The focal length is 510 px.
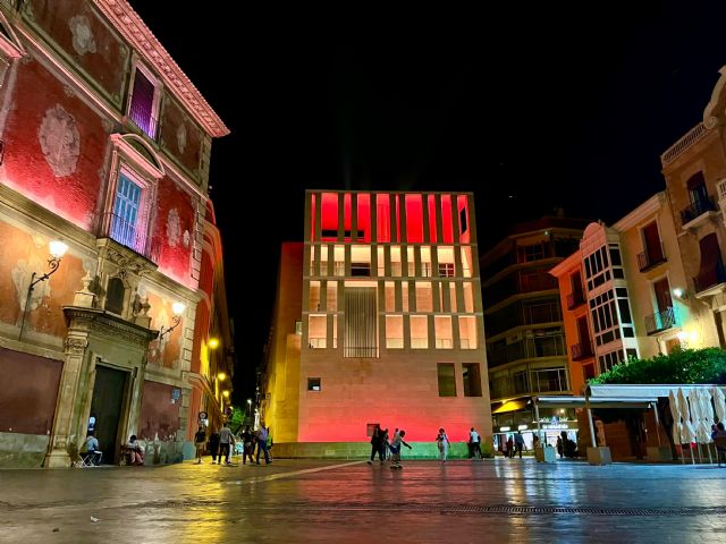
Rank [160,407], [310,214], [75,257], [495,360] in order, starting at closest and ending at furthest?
[75,257]
[160,407]
[310,214]
[495,360]

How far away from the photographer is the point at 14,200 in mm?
14008

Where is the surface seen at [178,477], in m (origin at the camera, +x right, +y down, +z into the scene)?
(-3.97, 4.44, 11.09)

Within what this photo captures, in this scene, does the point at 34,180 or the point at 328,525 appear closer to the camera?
the point at 328,525

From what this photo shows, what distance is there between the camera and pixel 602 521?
168 inches

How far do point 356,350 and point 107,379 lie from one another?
2474 centimetres

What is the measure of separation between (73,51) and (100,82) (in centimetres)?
136

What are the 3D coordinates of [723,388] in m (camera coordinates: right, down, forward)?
(13.49, 4.35, 19.28)

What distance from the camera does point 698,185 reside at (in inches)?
1037

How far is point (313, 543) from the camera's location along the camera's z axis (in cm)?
335

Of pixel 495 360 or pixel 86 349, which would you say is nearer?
pixel 86 349

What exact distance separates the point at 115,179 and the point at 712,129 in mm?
26840

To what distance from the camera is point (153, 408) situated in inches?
782

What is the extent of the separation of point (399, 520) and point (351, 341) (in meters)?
36.8

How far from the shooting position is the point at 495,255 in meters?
60.8

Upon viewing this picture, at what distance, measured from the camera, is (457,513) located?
4.95 meters

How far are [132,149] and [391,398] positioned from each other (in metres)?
27.2

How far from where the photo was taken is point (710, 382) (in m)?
21.8

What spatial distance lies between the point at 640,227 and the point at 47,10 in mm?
31239

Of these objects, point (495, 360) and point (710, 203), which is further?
point (495, 360)

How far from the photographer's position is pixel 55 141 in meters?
16.0

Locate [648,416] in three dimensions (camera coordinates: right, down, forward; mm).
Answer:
(12146, 6158, 21922)

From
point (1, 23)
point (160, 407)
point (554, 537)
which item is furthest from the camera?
point (160, 407)
